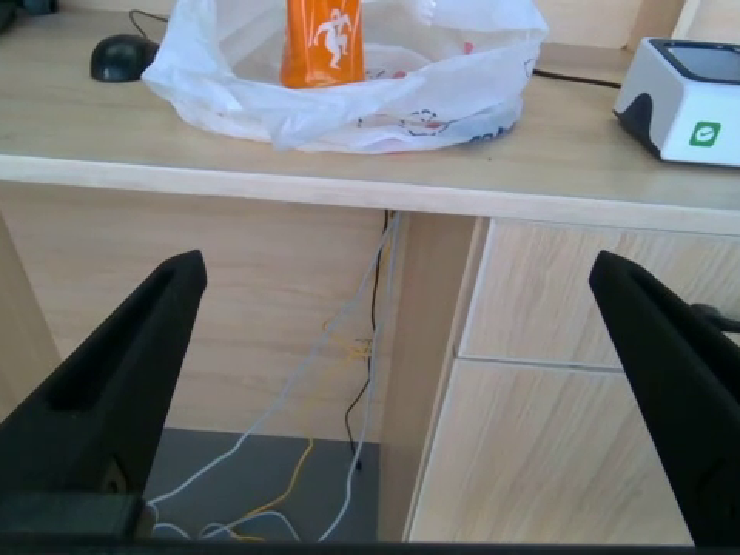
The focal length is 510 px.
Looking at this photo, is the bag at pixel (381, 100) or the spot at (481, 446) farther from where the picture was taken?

the spot at (481, 446)

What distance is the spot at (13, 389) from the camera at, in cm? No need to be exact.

94 centimeters

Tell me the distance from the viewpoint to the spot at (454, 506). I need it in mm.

531 millimeters

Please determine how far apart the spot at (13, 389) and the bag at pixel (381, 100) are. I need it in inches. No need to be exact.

39 inches

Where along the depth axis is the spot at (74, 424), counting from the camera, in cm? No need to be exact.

7 centimeters

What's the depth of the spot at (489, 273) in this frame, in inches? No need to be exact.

15 inches

